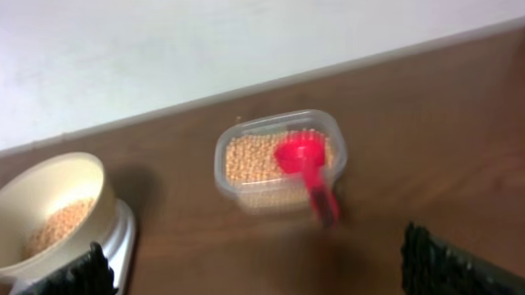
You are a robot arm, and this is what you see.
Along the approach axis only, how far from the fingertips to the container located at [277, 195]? about 23.8cm
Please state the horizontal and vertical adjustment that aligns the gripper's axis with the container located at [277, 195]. 3.8cm to the right, 11.9cm down
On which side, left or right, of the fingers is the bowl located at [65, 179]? left
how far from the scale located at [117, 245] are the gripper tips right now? about 33.1cm
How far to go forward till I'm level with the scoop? about 26.1cm
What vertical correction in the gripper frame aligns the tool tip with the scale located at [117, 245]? 18.4cm down
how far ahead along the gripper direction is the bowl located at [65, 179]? about 29.6cm
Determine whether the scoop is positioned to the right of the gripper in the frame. yes
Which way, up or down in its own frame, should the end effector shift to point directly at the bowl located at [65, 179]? down
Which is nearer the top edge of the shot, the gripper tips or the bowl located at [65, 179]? the bowl located at [65, 179]
